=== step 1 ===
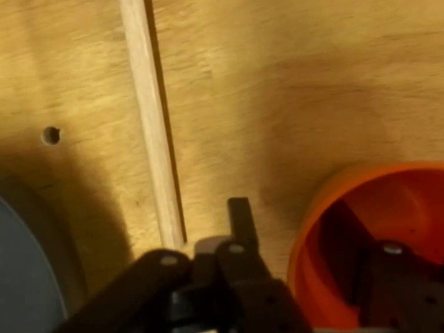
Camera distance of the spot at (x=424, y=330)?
It's 3.5 inches away.
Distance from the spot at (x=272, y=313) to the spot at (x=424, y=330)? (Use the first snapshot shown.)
Roughly 1.1 inches.
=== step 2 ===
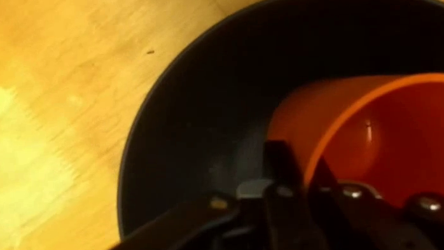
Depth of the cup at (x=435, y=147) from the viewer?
That's 7.6 inches.
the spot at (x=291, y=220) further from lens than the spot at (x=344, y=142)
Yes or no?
no
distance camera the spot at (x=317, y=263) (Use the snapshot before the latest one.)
Somewhere near 8.0 inches.
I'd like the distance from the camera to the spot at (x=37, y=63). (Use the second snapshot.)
Roughly 10.3 inches.
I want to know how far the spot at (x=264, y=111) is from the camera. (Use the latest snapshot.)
I'd say 9.0 inches.
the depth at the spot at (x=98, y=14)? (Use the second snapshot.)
The spot at (x=98, y=14) sits about 9.9 inches away.
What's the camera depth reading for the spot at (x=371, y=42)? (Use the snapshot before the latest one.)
Roughly 8.5 inches from the viewpoint.
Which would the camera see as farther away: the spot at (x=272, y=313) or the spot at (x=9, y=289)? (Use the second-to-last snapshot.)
The spot at (x=9, y=289) is deeper.
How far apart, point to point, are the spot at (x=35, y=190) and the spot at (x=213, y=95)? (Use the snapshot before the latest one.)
Somewhere around 4.2 inches.
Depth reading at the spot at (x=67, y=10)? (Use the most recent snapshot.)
10.0 inches from the camera.
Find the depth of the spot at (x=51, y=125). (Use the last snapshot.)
Its depth is about 10.4 inches.
